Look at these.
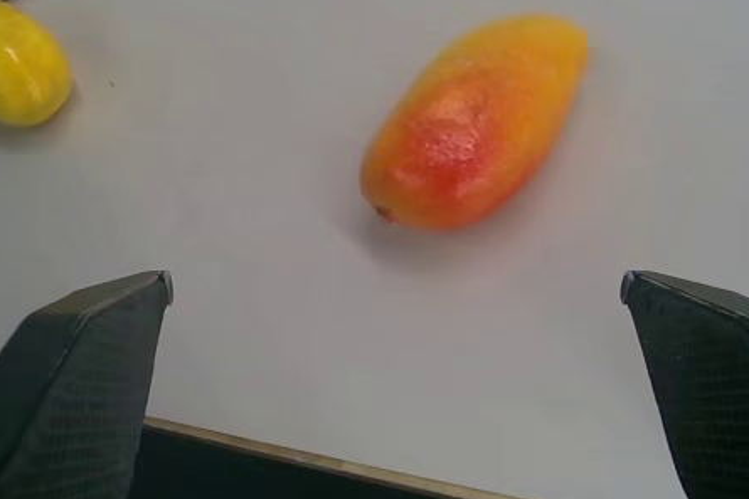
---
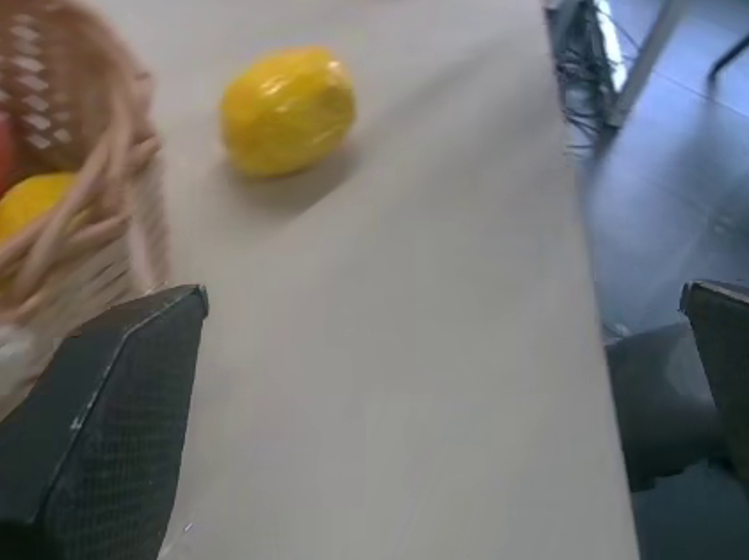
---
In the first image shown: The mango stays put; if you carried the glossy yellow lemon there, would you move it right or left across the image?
Right.

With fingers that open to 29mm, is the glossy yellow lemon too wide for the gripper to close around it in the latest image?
Yes.

